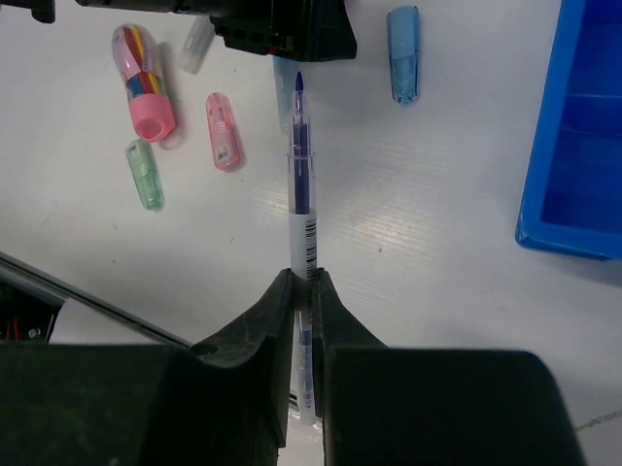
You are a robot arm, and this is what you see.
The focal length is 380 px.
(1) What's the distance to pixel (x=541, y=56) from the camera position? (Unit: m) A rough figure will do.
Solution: Roughly 0.28 metres.
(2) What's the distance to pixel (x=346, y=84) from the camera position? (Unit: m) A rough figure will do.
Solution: Roughly 0.34 metres.
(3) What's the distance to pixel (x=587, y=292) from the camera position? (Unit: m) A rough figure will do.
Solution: Roughly 0.25 metres.
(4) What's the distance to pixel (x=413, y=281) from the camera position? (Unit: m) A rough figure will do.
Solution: Roughly 0.30 metres.
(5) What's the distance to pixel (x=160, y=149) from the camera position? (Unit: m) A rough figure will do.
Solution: Roughly 0.42 metres.
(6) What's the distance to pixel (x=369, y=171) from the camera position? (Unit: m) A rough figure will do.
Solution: Roughly 0.32 metres.
